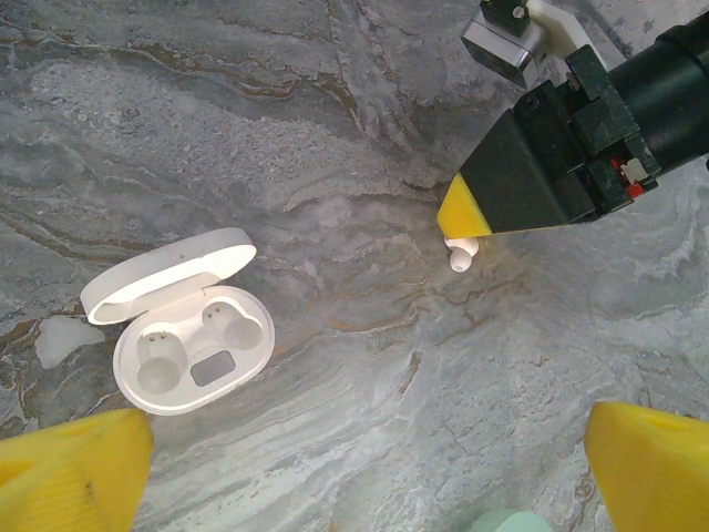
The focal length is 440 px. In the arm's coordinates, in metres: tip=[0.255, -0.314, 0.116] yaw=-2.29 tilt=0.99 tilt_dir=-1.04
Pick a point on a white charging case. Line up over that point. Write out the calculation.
White charging case: at (187, 338)
Where the gripper would land: (260, 456)
Gap right in the image ≈ -0.036 m
Gap up in the image ≈ 0.039 m
Image right, in the arm's axes = (cos(yaw), sin(yaw)) = (cos(-2.29), sin(-2.29)) = (-0.659, -0.752)
Image up, in the arm's axes = (-sin(yaw), cos(yaw)) = (0.752, -0.659)
Move = gap right × image right + gap up × image up = -0.036 × (-0.659, -0.752) + 0.039 × (0.752, -0.659) = (0.053, 0.001) m
Goal = tip + move = (0.255, -0.314) + (0.053, 0.001) = (0.308, -0.313) m
Distance to move = √(0.053² + 0.001²) = 0.053 m
Lined up before moving (within 0.02 m)? 0.053 ≥ 0.02, so no
